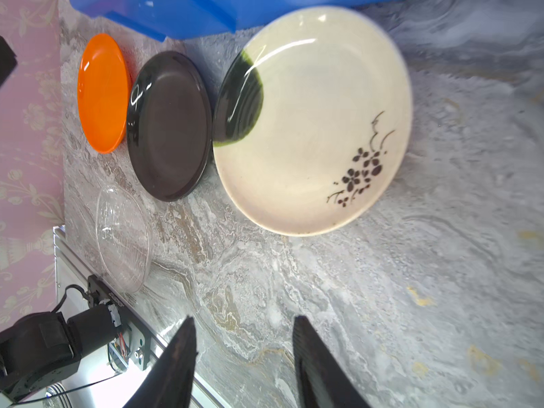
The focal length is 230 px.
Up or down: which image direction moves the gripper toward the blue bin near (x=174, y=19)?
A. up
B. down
A
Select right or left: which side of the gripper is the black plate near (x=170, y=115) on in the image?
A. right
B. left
B
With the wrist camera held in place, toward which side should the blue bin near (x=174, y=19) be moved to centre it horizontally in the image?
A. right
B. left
A
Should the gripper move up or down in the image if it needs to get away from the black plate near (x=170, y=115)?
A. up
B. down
B
